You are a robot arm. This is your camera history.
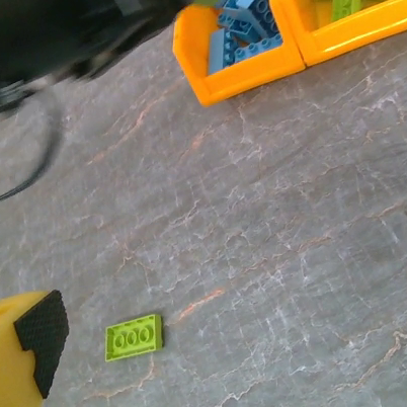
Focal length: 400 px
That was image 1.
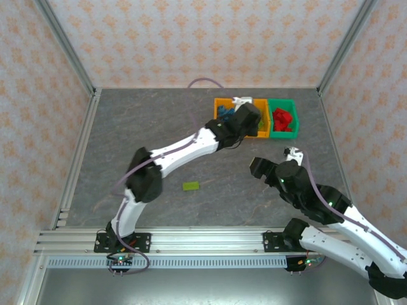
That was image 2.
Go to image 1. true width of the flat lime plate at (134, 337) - 3.5 centimeters.
